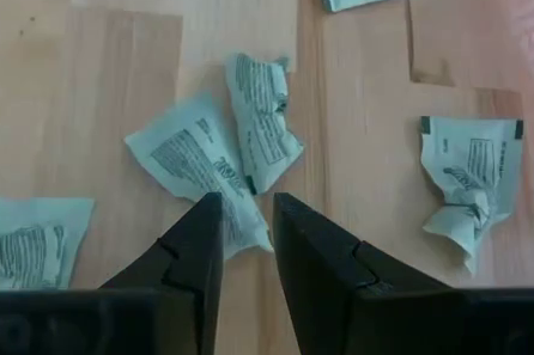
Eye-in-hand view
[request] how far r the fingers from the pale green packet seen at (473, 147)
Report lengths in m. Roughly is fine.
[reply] approx 0.08 meters
